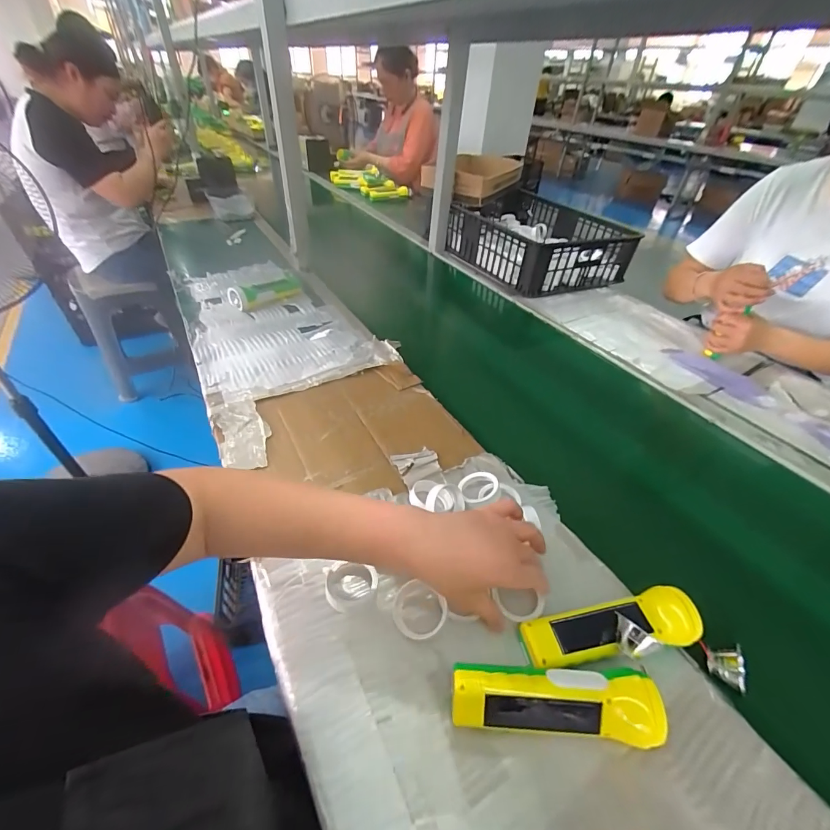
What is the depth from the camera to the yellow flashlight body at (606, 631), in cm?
35.9
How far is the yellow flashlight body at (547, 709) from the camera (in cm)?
31.2
